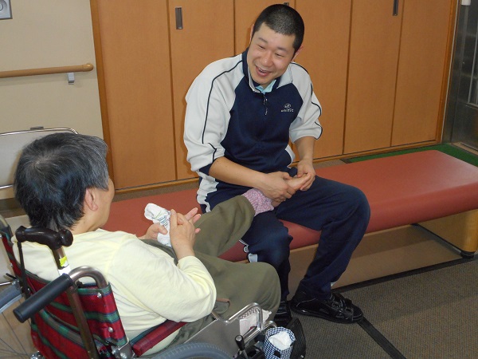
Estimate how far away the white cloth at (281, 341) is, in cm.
165.4
